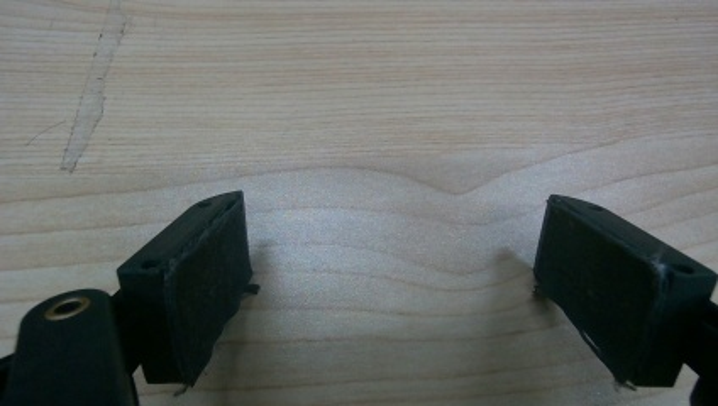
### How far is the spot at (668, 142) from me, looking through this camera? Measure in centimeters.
12.1

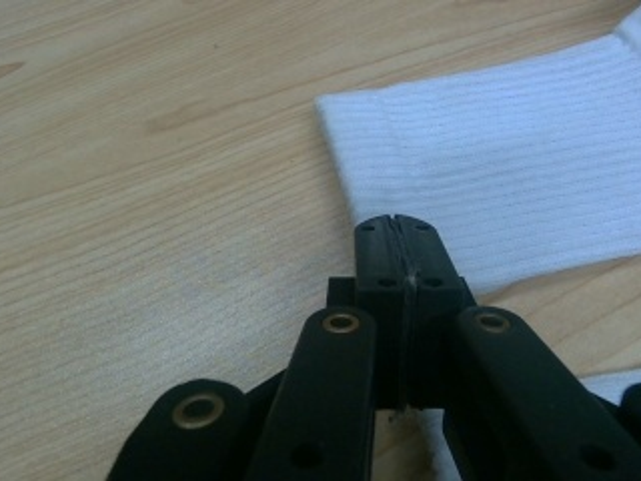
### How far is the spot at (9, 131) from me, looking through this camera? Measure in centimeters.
15.3

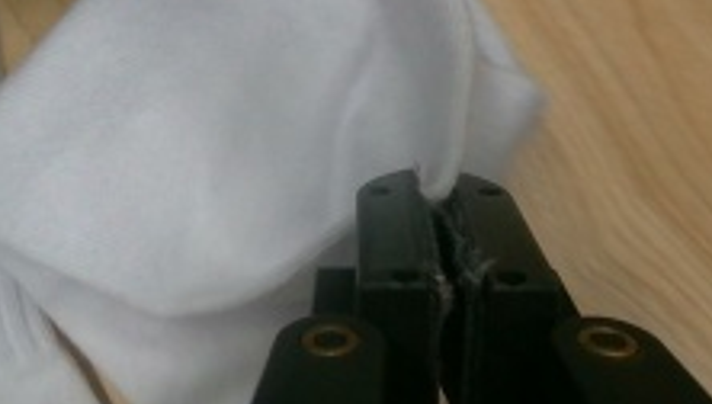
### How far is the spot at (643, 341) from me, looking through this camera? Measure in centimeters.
7.0

